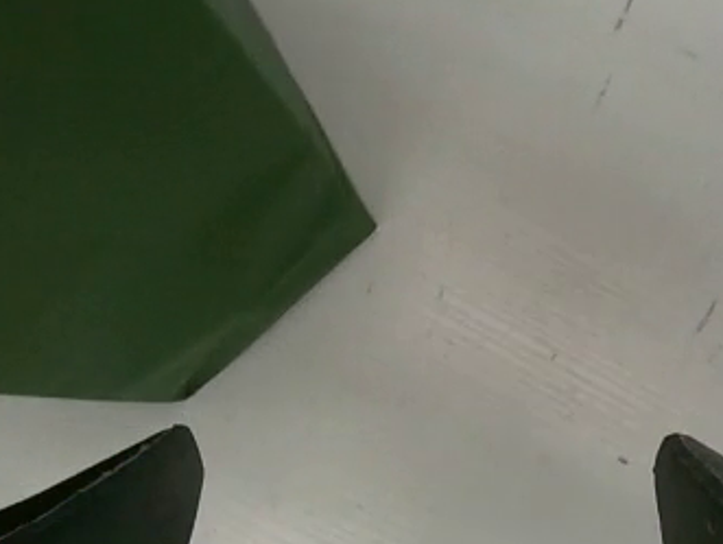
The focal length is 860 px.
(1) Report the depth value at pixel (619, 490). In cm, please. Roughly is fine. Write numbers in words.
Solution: thirty-four centimetres
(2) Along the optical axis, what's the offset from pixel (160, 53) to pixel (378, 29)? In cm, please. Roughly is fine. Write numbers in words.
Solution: twenty centimetres
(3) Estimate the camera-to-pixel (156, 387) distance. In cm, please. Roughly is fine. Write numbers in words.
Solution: thirty-three centimetres
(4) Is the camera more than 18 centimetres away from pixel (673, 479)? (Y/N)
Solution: N
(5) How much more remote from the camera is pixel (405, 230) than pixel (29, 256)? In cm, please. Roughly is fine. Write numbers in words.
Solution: sixteen centimetres
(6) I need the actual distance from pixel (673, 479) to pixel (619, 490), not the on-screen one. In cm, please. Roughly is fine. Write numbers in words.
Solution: twenty-two centimetres
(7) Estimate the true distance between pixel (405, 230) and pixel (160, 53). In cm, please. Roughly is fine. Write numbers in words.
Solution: nineteen centimetres
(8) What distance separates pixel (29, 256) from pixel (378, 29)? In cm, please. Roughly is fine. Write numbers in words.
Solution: twenty-two centimetres
